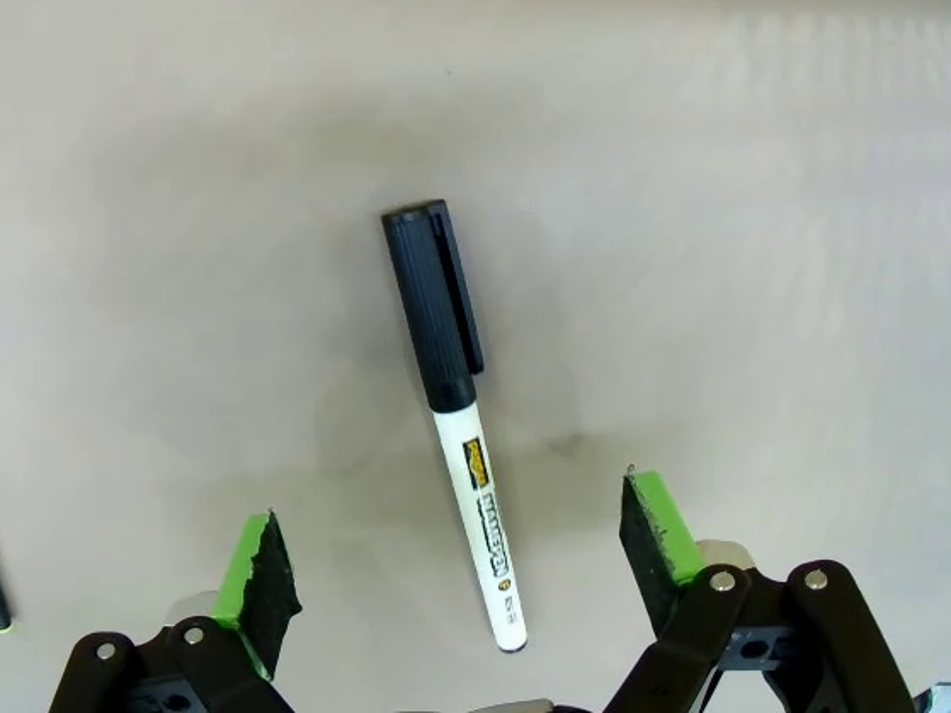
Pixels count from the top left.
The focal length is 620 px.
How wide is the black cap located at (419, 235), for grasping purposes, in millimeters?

15 mm.

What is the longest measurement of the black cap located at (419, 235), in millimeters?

51 mm.

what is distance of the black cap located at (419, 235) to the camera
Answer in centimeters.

14.1 cm.

